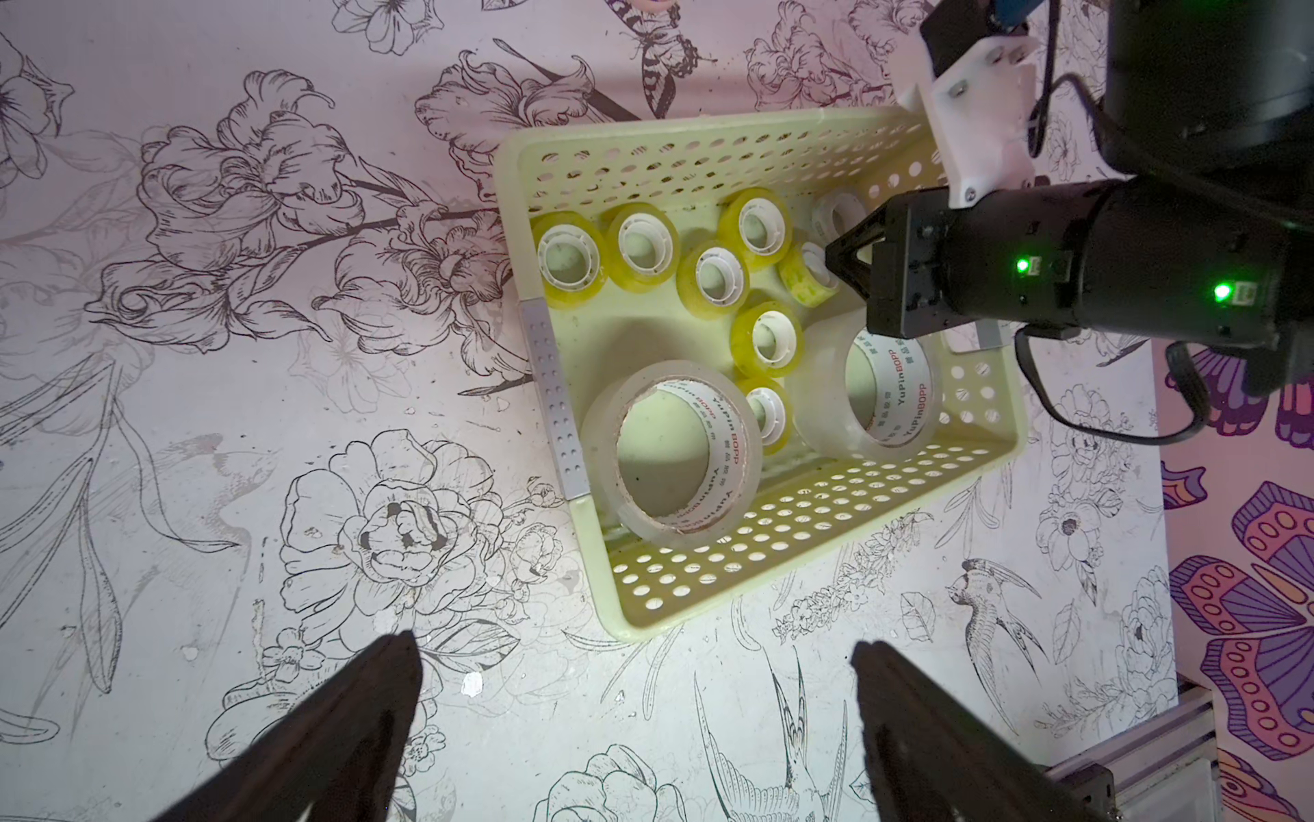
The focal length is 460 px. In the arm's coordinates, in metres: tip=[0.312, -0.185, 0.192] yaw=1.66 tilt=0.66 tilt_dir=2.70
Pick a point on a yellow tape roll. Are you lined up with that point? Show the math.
Yellow tape roll: at (572, 266)
Going straight down, the gripper lands at: (519, 525)
Error right in the picture ≈ 0.027 m
Error up in the picture ≈ 0.140 m
Picture right, in the arm's axes = (cos(yaw), sin(yaw)) = (cos(1.66), sin(1.66)) = (-0.089, 0.996)
Picture up, in the arm's axes = (-sin(yaw), cos(yaw)) = (-0.996, -0.089)
Move = error right · picture right + error up · picture up = 0.027 · (-0.089, 0.996) + 0.140 · (-0.996, -0.089) = (-0.142, 0.014) m
New position = tip + move = (0.312, -0.185) + (-0.142, 0.014) = (0.170, -0.171) m
Length of the move = √((-0.142)² + 0.014²) = 0.143 m
Lined up (within 0.02 m)? 0.143 ≥ 0.02, so no
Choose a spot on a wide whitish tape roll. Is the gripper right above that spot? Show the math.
Wide whitish tape roll: at (864, 392)
Going straight down, the gripper lands at: (519, 525)
Error right in the picture ≈ 0.243 m
Error up in the picture ≈ 0.078 m
Picture right, in the arm's axes = (cos(yaw), sin(yaw)) = (cos(1.66), sin(1.66)) = (-0.089, 0.996)
Picture up, in the arm's axes = (-sin(yaw), cos(yaw)) = (-0.996, -0.089)
Move = error right · picture right + error up · picture up = 0.243 · (-0.089, 0.996) + 0.078 · (-0.996, -0.089) = (-0.099, 0.235) m
New position = tip + move = (0.312, -0.185) + (-0.099, 0.235) = (0.213, 0.050) m
Length of the move = √((-0.099)² + 0.235²) = 0.255 m
Lined up (within 0.02 m)? 0.255 ≥ 0.02, so no
